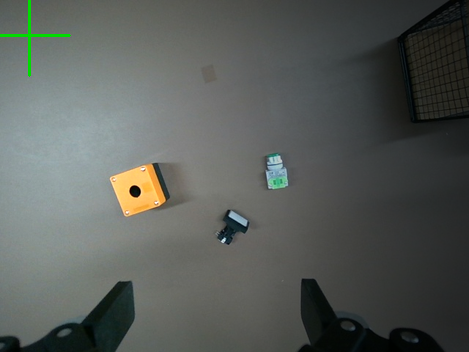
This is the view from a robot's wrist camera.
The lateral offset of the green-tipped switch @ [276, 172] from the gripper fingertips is 8.3 centimetres to the right.
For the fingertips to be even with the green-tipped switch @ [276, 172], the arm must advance 36.3 centimetres.
